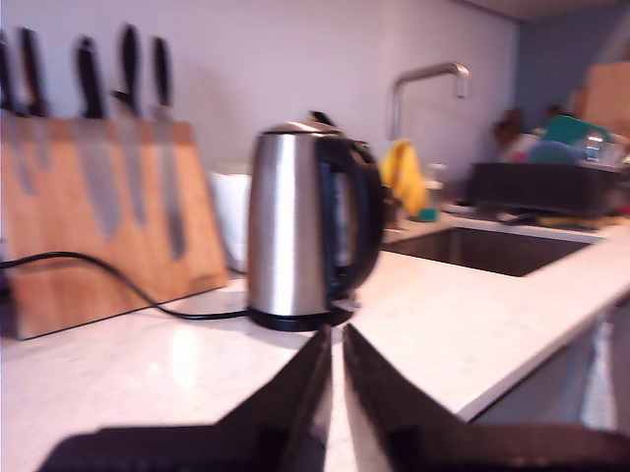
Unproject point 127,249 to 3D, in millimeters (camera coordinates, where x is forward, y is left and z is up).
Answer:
(626, 278, -6)

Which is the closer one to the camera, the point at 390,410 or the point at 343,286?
the point at 390,410

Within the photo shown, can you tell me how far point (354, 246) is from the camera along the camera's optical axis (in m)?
0.50

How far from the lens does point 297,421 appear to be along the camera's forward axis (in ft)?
0.26

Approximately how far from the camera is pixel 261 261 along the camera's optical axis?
0.54 metres

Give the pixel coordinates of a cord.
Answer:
(116, 271)

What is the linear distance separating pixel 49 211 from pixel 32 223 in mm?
23

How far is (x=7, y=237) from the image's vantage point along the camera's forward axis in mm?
516

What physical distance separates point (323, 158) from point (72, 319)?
385mm

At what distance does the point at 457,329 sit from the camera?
0.56 meters

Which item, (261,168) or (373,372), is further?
(261,168)

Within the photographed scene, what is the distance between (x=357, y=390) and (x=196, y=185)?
640 millimetres

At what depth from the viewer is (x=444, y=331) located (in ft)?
1.81

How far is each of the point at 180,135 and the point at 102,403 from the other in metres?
0.40

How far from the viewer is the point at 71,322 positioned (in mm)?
578

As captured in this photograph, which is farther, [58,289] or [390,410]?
[58,289]

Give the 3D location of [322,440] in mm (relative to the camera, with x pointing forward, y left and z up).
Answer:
(106, 1, -46)

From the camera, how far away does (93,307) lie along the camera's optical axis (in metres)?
0.60
